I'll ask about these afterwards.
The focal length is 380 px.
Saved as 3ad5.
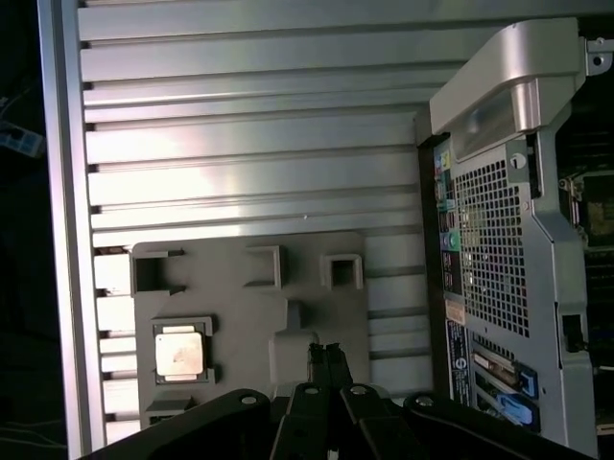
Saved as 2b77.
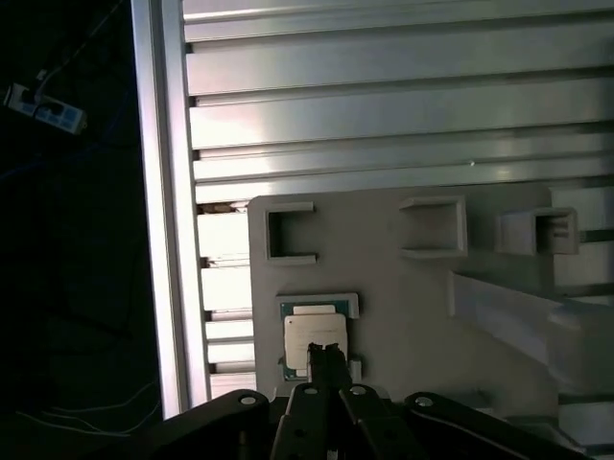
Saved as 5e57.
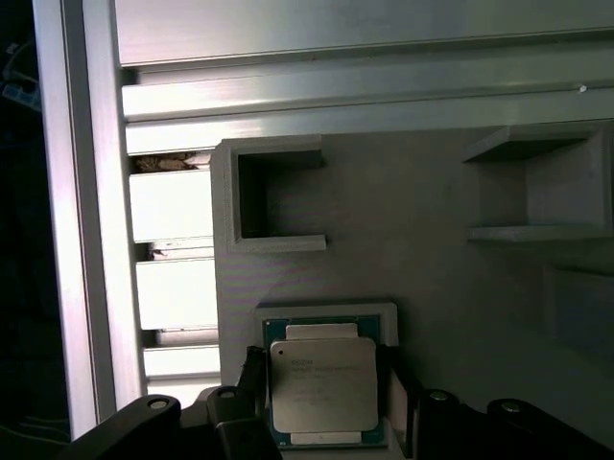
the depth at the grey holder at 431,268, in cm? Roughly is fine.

16

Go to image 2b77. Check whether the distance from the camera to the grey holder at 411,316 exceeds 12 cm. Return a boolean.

True

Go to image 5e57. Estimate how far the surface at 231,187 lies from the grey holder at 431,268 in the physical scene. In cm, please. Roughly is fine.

9

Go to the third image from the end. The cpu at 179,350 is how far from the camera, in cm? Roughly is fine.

34

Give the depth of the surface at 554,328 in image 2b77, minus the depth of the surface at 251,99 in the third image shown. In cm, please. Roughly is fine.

-3

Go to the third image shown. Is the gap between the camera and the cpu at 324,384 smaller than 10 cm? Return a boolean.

False

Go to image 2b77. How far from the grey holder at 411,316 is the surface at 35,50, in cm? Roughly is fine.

137

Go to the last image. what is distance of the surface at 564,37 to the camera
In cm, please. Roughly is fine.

16

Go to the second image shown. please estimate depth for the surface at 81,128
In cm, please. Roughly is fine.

111

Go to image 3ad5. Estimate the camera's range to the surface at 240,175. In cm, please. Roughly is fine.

36

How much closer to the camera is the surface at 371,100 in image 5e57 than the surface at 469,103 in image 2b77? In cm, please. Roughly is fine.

11

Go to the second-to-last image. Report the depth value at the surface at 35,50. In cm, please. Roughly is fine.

112

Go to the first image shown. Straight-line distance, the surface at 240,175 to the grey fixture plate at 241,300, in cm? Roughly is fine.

12

